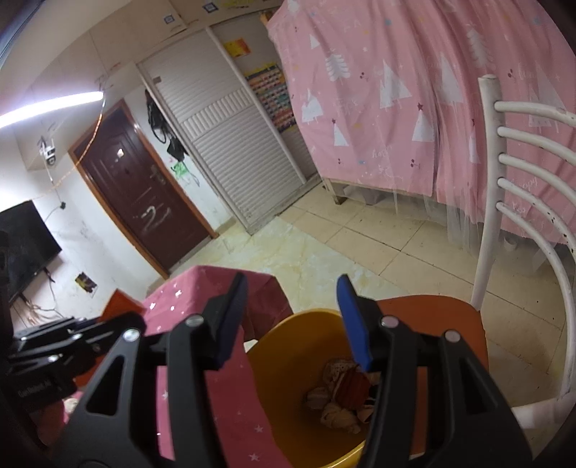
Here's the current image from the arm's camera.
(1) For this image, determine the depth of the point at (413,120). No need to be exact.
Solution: 777 millimetres
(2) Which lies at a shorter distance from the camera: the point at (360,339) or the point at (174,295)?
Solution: the point at (360,339)
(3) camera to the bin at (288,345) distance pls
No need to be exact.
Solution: 317 millimetres
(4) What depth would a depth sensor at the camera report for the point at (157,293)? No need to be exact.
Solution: 334 millimetres
